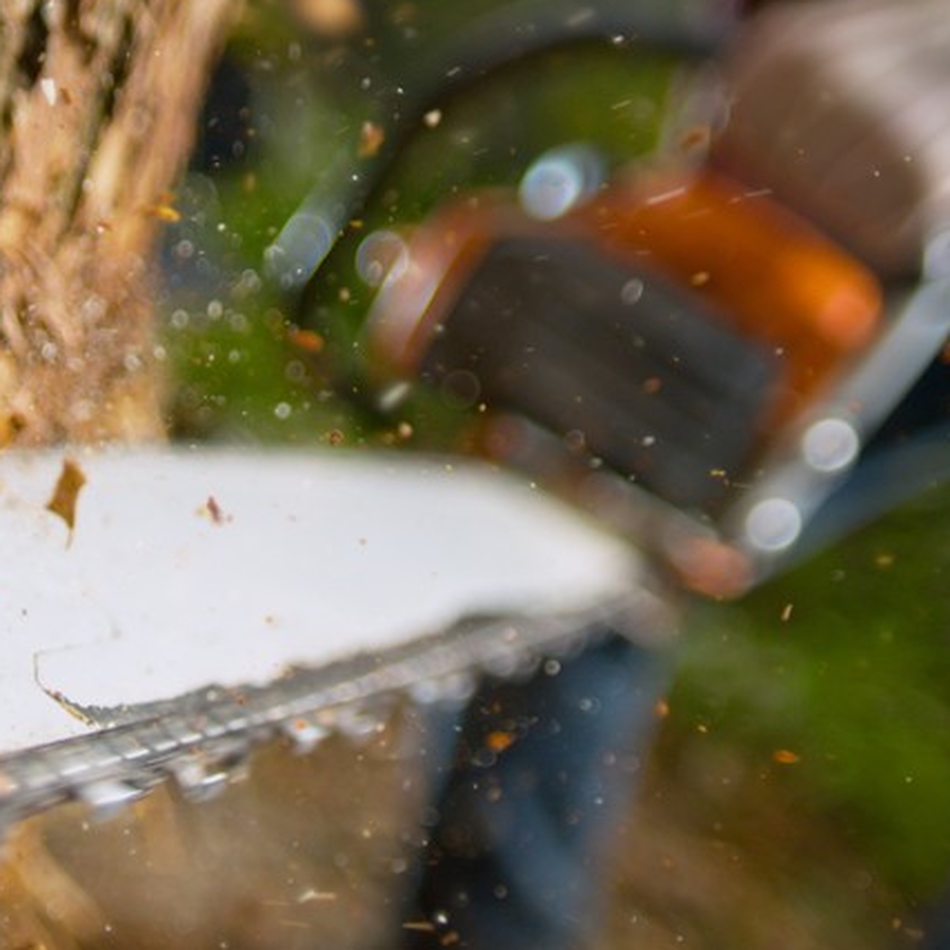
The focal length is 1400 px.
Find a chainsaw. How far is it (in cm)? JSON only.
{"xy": [161, 550], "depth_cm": 51.3}
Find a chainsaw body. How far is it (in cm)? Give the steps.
Location: (668, 357)
Endpoints: (374, 308), (899, 392)
Span in pixels = sqrt((899 - 374)**2 + (392 - 308)**2) = 532 px
Actual span ~ 23.8 cm
Distance from the camera = focal length * actual span / span in pixels = 1400 * 23.8 / 532 = 62.6 cm
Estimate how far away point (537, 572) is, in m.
0.707
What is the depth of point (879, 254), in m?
0.576
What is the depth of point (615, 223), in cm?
60.0
